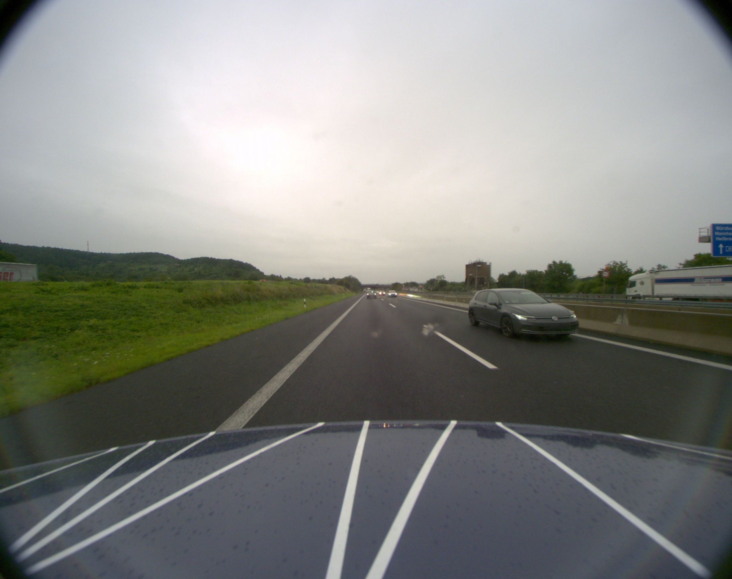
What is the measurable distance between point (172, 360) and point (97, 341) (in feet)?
12.9

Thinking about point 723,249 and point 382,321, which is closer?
point 382,321

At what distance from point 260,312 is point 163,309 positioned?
703 centimetres

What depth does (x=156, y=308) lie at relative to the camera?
1227 cm

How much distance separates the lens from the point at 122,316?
10.3 metres

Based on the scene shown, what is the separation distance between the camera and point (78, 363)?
6.38 m

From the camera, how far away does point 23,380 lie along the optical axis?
17.6 feet

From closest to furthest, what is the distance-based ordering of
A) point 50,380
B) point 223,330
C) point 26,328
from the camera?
point 50,380, point 26,328, point 223,330

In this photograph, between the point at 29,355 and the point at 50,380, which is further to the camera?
the point at 29,355

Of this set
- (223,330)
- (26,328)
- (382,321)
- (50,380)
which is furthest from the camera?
(382,321)

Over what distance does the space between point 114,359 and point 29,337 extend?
3.09 metres

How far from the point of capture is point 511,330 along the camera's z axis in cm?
819

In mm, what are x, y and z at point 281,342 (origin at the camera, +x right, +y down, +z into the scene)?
(-2876, 1670, 8553)

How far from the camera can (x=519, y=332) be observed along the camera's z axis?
8.14m

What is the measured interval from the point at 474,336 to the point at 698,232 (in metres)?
38.6

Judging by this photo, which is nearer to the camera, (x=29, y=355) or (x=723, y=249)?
(x=29, y=355)

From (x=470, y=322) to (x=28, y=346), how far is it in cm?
1383

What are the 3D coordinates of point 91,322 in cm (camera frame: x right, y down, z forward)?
(-976, 106, 907)

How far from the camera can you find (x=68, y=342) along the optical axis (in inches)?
297

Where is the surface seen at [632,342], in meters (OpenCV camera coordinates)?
(7.12, 1.35, 6.92)

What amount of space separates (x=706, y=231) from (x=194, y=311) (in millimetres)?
49217

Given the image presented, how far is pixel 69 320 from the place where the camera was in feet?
28.6

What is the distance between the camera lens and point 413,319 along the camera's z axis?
13967 mm
